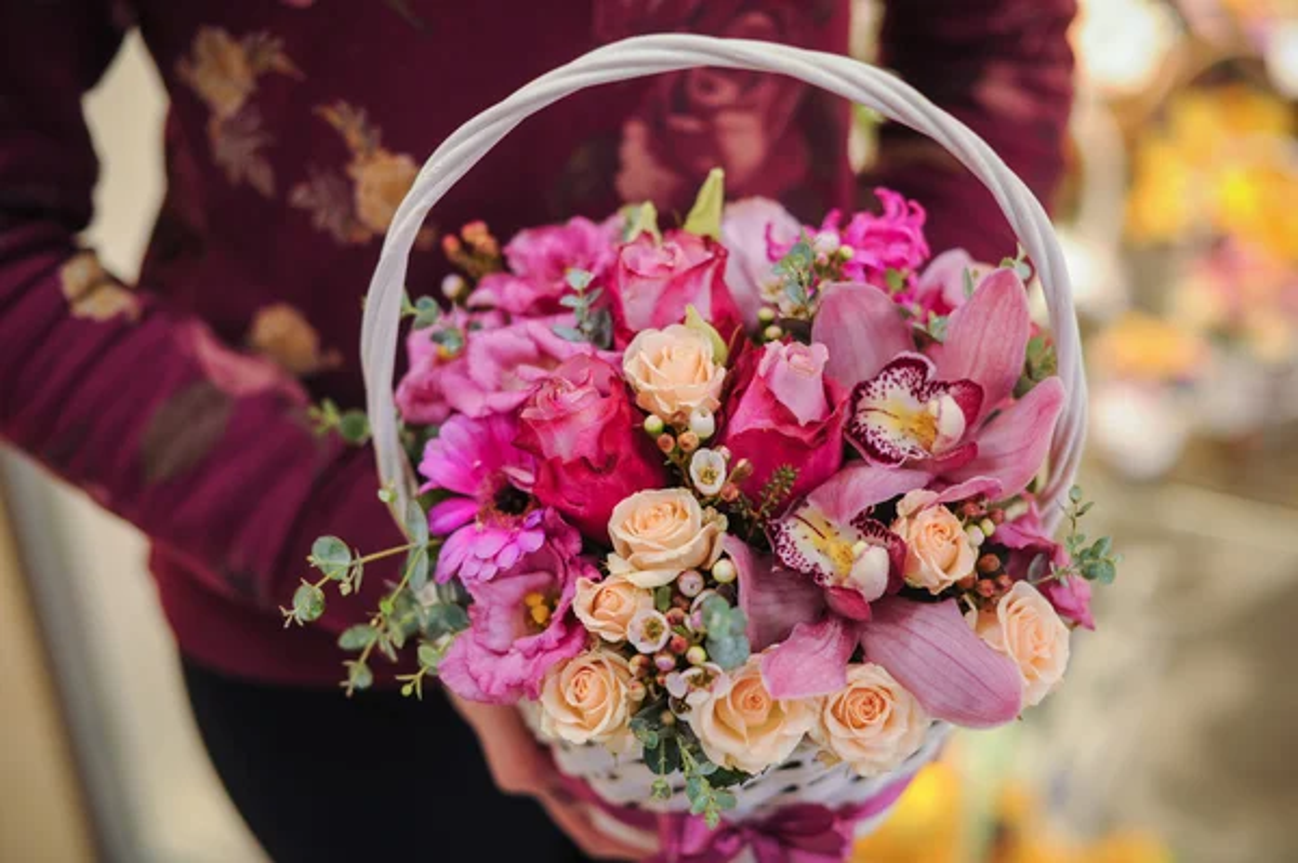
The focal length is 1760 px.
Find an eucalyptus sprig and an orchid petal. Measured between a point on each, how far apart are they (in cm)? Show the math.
Eucalyptus sprig: at (1082, 550), depth ≈ 68.4 cm
Orchid petal: at (944, 662), depth ≈ 64.6 cm
Offset across the image ≈ 7.2 cm
Depth offset = 68.4 − 64.6 = 3.8 cm
Distance = √(offset across the image² + depth offset²) = √(7.2² + 3.8²) = 8.1 cm
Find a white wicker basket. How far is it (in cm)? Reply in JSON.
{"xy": [777, 61], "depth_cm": 65.7}
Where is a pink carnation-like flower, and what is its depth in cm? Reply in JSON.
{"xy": [481, 368], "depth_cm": 71.3}
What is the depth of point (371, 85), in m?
0.820
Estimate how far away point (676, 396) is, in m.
0.655
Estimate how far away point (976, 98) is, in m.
0.892
